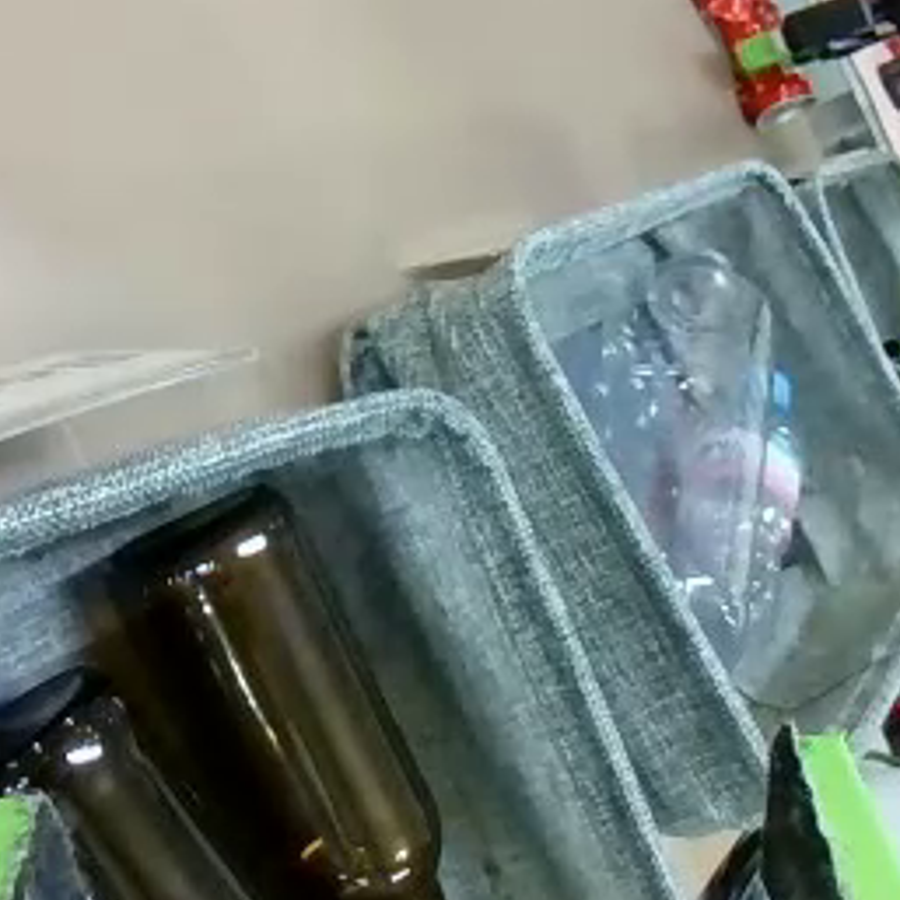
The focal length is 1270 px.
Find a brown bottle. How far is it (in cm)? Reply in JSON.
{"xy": [222, 586], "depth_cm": 32.2}
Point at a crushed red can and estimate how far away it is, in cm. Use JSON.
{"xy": [737, 5], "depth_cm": 86.8}
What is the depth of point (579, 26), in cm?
71.7
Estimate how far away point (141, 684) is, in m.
0.341
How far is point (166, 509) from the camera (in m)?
0.326
